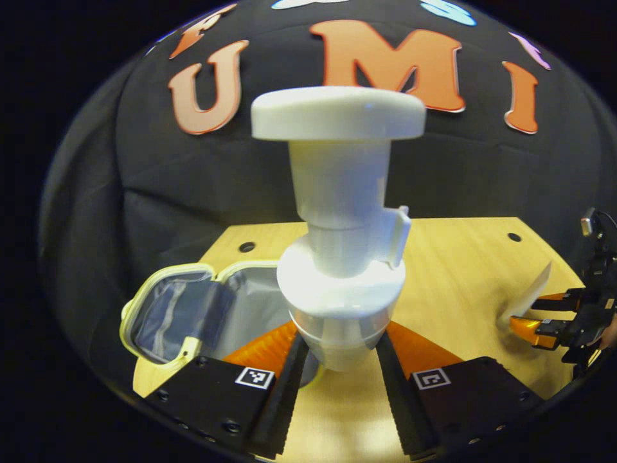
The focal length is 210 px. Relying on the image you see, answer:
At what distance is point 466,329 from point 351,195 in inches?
14.54

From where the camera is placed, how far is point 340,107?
36 mm

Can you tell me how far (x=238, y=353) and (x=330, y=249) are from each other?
87 mm

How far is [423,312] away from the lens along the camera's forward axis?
292 millimetres

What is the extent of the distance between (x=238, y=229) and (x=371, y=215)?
67.8cm

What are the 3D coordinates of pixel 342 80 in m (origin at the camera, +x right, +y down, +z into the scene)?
(0.053, -0.377, 0.327)

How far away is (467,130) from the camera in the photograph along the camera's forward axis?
32.1cm

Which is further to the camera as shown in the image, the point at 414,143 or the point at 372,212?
the point at 414,143

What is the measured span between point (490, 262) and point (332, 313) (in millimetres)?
502

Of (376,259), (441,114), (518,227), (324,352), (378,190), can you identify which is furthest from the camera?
(518,227)

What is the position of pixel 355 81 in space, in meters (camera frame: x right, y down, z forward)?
(0.081, -0.373, 0.323)

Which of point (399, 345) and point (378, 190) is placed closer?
point (378, 190)

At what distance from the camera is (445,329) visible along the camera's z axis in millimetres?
248

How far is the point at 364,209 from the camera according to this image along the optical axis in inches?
2.33

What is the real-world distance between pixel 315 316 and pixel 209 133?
600mm

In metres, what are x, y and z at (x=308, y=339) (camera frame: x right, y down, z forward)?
(-0.002, 0.068, 0.099)

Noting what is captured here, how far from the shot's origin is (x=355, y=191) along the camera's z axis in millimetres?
55

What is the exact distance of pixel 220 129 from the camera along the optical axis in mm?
453

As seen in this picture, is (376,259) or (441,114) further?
(441,114)

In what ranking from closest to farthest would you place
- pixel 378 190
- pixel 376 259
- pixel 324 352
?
pixel 378 190, pixel 376 259, pixel 324 352

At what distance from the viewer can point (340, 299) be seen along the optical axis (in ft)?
0.23

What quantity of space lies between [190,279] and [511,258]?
821 millimetres

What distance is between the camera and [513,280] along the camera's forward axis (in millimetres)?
273
